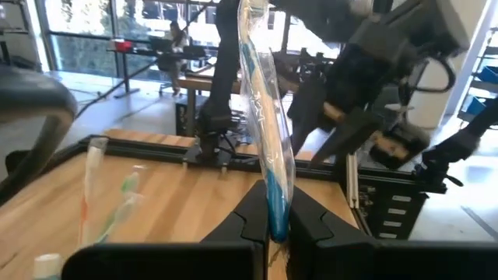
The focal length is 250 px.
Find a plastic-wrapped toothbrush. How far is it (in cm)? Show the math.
Location: (267, 120)
Edges: (248, 123), (285, 117)
Apparent span = sqrt((285 - 248)^2 + (123 - 117)^2) = 37 px
Real span ≈ 1.5 cm
Depth = focal length * real span / apparent span = 250 * 1.5 / 37 = 10.1 cm
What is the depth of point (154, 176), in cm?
62.7
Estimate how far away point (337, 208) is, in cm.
57.2
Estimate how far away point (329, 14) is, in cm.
31.1
